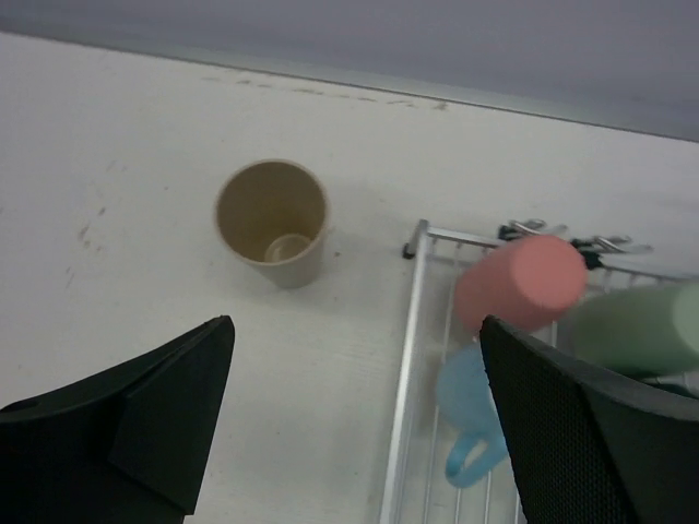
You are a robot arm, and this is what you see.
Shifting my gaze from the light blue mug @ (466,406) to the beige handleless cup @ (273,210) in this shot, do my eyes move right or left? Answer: left
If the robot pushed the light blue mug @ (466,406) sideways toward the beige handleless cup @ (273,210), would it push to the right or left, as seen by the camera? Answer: left
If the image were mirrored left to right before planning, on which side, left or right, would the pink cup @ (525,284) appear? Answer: left
